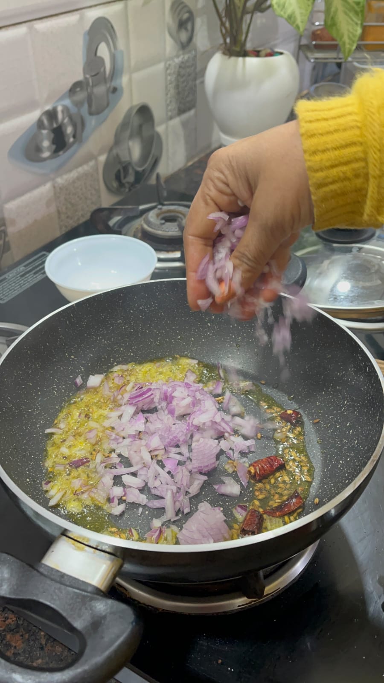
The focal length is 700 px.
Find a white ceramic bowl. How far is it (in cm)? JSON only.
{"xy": [100, 265], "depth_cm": 76.9}
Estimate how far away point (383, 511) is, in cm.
56.4
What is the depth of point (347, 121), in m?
0.497
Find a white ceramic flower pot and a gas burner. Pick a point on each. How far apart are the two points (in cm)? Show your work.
White ceramic flower pot: at (250, 93), depth ≈ 91.0 cm
Gas burner: at (218, 590), depth ≈ 51.3 cm
Offset in the image plane ≈ 50.7 cm
Depth offset = 91.0 - 51.3 = 39.7 cm
Distance = sqrt(offset in the image plane^2 + depth offset^2) = sqrt(50.7^2 + 39.7^2) = 64.4 cm
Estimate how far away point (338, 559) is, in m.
0.535
